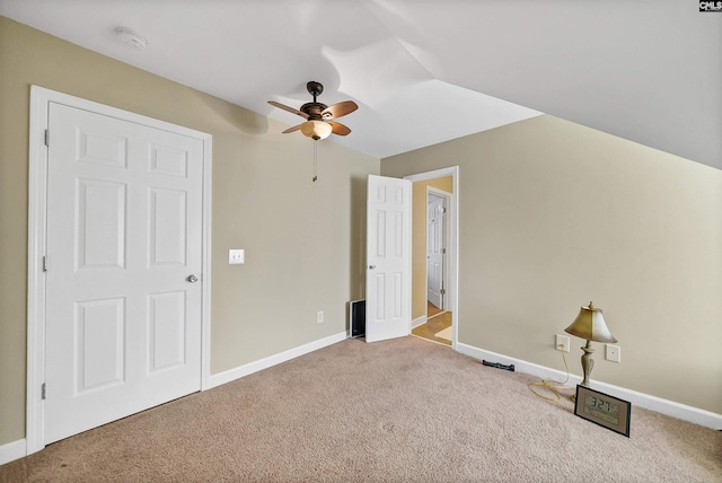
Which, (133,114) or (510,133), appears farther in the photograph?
(510,133)

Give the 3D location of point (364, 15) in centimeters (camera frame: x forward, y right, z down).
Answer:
(142, 2, -121)

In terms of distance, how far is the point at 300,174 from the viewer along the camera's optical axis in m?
2.89

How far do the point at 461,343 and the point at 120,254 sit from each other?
3.19 meters

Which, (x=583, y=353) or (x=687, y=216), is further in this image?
(x=583, y=353)

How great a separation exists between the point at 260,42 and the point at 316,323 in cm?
262

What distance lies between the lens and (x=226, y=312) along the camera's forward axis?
7.64 feet

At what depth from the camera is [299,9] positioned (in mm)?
1396

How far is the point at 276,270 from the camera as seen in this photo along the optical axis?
269 cm

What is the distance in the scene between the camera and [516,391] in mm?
2197

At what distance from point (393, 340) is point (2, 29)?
12.8 ft

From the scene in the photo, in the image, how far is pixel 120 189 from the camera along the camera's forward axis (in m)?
1.80

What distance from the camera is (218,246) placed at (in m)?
2.28

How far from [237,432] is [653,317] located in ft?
9.95

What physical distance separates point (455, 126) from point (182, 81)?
2.48 m

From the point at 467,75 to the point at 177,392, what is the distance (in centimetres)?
302

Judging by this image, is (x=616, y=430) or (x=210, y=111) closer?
(x=616, y=430)

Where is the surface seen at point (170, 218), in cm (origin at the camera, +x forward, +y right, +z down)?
(202, -145, -18)

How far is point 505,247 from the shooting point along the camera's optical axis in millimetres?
2689

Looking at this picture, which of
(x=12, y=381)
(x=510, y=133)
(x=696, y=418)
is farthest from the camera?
(x=510, y=133)

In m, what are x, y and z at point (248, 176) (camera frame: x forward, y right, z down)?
(2.47, -1.05, -0.61)

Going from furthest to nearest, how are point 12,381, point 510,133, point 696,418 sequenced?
point 510,133, point 696,418, point 12,381

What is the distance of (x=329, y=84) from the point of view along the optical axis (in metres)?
2.05
